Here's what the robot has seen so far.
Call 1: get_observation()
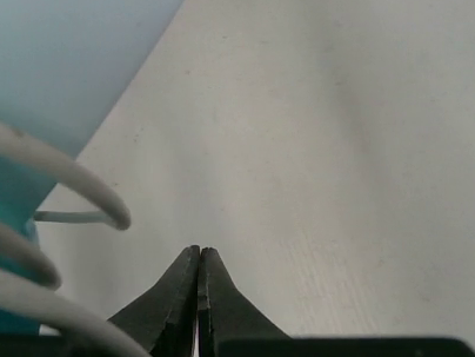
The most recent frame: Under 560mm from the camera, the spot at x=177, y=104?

Yep.

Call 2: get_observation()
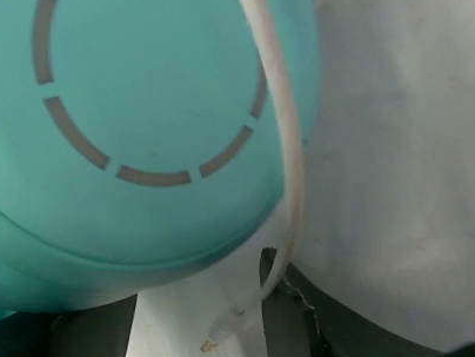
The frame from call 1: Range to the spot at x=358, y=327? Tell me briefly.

It's roughly 252mm from the lens.

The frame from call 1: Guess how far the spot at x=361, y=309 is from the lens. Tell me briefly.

Close to 254mm.

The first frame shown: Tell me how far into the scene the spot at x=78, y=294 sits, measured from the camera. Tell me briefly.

Approximately 277mm.

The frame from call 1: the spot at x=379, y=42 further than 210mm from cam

Yep.

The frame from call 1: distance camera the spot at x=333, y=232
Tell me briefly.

Close to 267mm.

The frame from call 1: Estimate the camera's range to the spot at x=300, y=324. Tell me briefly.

The spot at x=300, y=324 sits about 257mm away.

